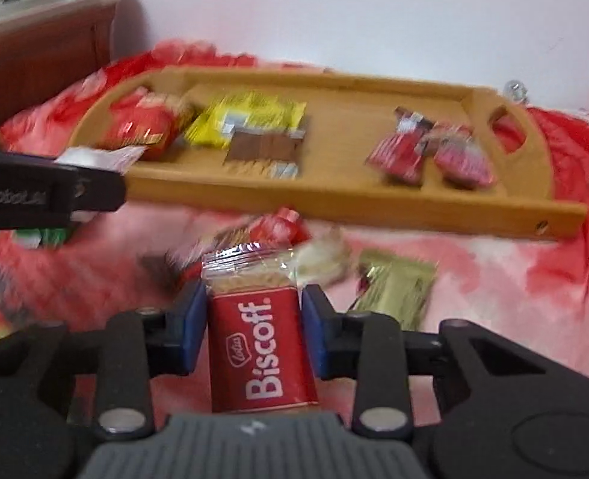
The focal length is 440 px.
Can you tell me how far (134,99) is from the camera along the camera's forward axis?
38.5cm

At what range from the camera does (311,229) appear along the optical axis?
0.265 metres

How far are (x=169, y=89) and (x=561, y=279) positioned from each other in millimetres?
399

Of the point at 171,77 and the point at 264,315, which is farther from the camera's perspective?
the point at 171,77

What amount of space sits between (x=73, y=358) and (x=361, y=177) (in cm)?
25.1

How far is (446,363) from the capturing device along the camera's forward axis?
86 millimetres

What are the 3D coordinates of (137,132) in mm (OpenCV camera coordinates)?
(-112, -75, 301)

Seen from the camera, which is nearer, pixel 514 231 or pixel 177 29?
pixel 514 231

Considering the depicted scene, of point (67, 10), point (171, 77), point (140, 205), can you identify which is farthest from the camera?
point (67, 10)

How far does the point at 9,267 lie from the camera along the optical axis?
0.234m

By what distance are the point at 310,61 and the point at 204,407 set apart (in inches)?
23.61

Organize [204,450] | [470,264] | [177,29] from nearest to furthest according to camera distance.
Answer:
[204,450] → [470,264] → [177,29]

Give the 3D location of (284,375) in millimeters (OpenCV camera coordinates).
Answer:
(-2, 38, 122)

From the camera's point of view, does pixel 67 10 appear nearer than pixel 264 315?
No

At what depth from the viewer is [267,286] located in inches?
5.34

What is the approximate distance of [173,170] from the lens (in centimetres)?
27.2

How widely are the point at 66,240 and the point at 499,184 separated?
0.960ft

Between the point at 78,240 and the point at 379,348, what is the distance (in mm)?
228

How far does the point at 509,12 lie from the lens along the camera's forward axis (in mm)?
518

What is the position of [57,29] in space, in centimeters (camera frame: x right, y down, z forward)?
(-33.6, -29.3, 52.3)

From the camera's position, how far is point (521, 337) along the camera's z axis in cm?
19.6

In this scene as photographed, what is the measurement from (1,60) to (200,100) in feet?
0.944

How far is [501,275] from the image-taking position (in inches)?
9.11
